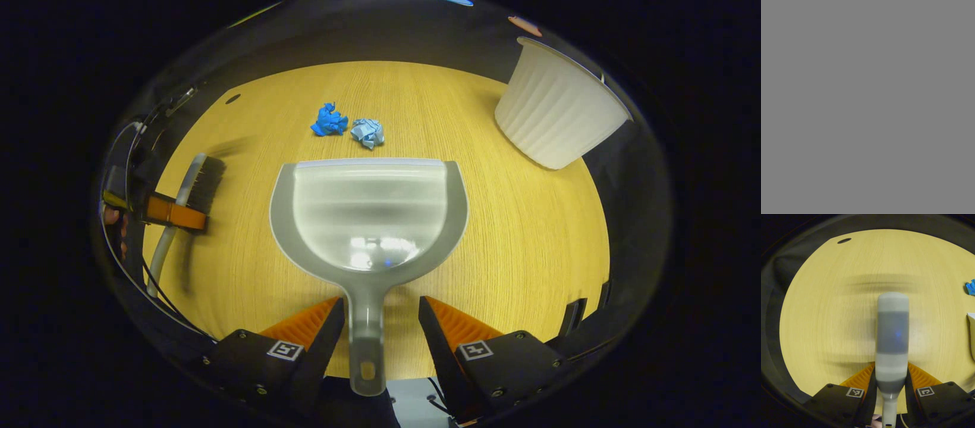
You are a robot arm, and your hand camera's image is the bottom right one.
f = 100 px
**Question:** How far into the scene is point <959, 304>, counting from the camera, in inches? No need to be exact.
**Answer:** about 5 inches

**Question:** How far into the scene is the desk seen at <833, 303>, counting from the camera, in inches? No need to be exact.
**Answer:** about 7 inches

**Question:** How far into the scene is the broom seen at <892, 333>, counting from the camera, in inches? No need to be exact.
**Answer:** about 4 inches

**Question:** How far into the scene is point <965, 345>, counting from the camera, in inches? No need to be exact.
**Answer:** about 5 inches

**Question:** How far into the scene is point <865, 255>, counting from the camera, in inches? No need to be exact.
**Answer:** about 7 inches

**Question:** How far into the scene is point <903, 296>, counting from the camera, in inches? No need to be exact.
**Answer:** about 4 inches

